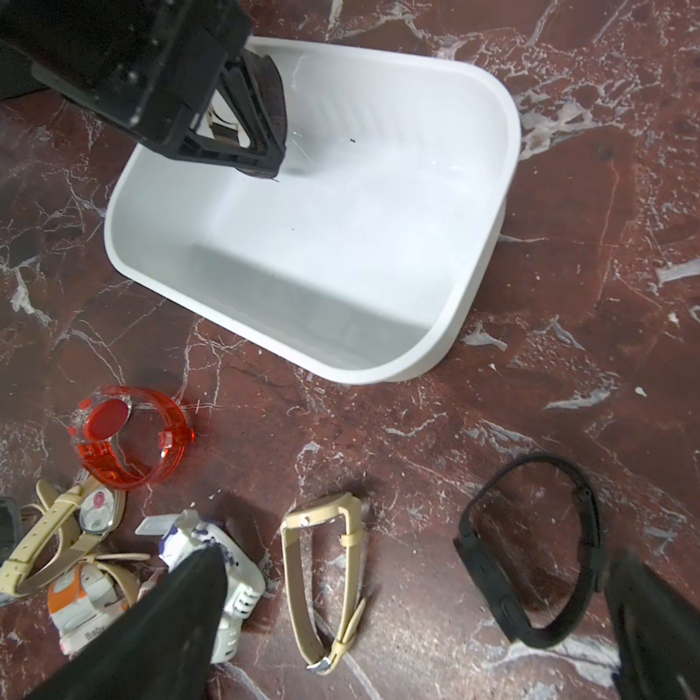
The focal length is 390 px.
Relative to the end effector, the beige watch located at (321, 660) falls on the left.
From the hand camera's perspective, the beige watch located at (321, 660) is offset from the gripper centerline by six inches down.
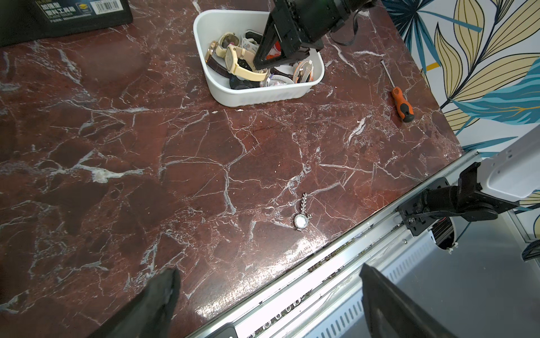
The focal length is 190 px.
Relative to the end effector, the white storage box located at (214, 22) falls on the left.
From the hand camera's perspective, the white storage box is offset from the gripper centerline by six inches up.
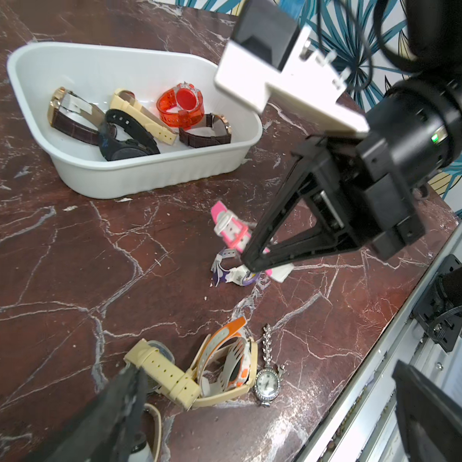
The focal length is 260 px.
Relative to the end effector, the beige watch located at (124, 101) falls on the left.
From the hand camera's perspective, the beige watch located at (124, 101) is offset from the gripper centerline by three inches up.
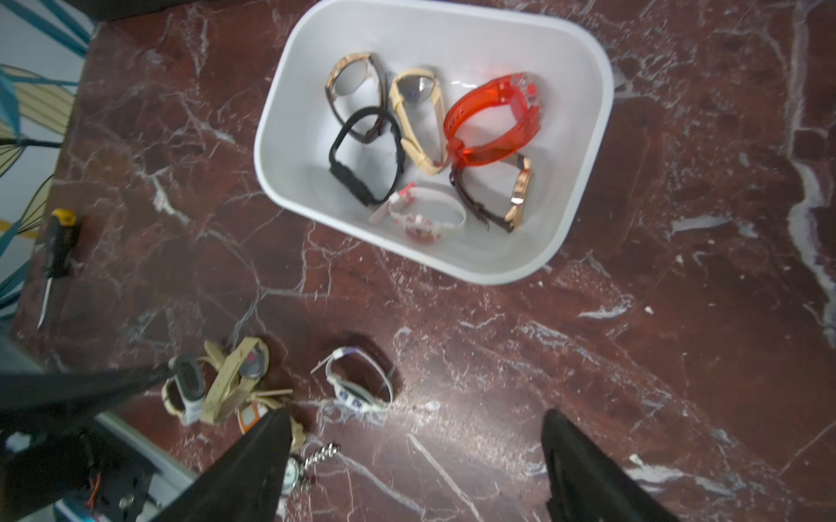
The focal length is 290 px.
Relative to the end effector, the red watch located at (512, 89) falls on the right.
From the hand camera's perspective, the red watch is offset from the gripper centerline by four inches up.
